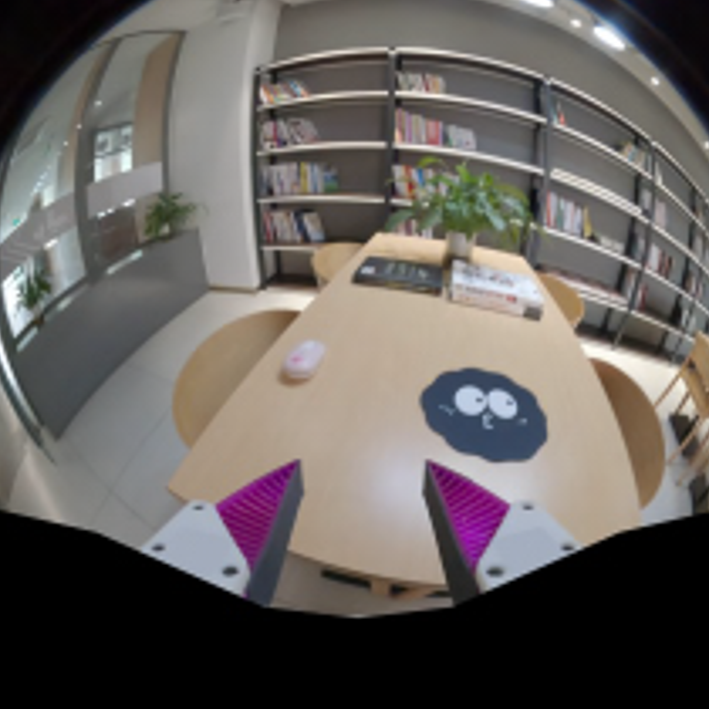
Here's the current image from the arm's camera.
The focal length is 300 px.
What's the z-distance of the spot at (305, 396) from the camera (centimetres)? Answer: Around 46.2 cm
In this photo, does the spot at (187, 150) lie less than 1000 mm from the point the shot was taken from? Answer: No
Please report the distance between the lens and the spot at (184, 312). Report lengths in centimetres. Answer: Around 241.3 cm
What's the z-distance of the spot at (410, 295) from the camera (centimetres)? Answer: Around 76.0 cm
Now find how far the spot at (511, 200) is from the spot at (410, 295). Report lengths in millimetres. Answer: Around 436 mm
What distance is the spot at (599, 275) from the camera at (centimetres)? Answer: Around 189.0 cm
